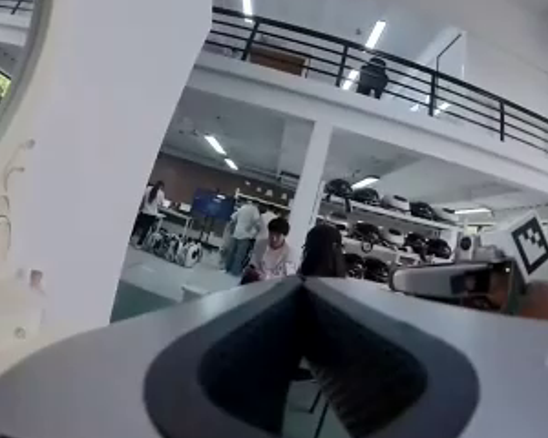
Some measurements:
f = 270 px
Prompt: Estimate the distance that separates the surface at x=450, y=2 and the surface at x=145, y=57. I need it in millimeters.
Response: Approximately 4953 mm.

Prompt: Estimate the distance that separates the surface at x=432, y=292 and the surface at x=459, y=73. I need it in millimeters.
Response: Approximately 4820 mm.

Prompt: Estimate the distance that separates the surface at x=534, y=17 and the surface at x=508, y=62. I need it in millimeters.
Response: Approximately 1256 mm.

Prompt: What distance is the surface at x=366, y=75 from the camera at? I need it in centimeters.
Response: Estimated at 315.0 cm.

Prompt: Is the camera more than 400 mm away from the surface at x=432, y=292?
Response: no

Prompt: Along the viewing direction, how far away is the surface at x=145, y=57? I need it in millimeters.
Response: 780 mm.

